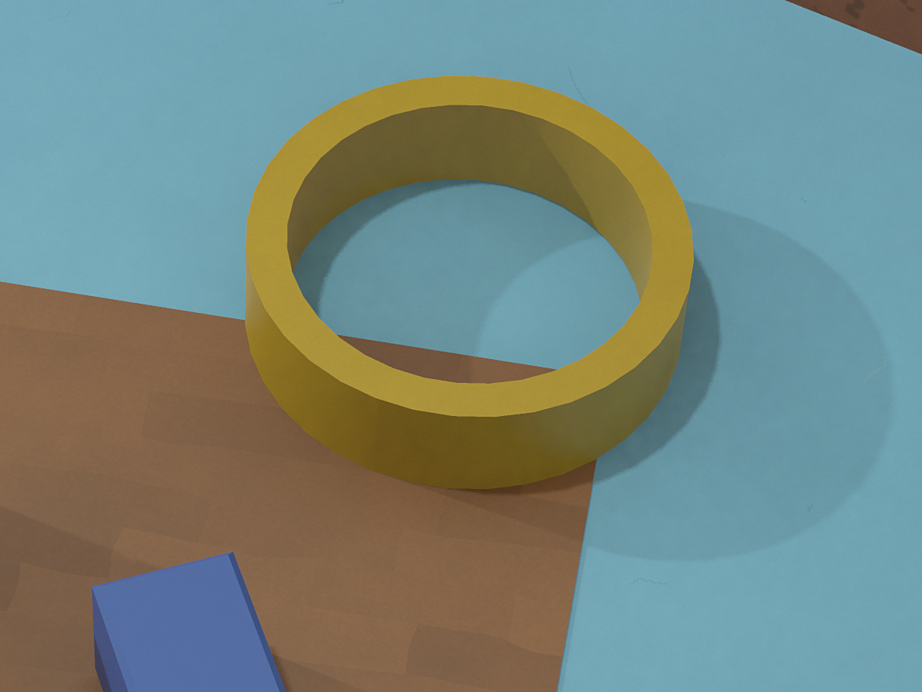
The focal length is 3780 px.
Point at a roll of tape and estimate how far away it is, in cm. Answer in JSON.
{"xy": [488, 148], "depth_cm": 81.6}
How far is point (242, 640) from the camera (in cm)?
70.8
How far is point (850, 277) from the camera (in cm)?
81.4
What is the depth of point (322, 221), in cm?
81.2
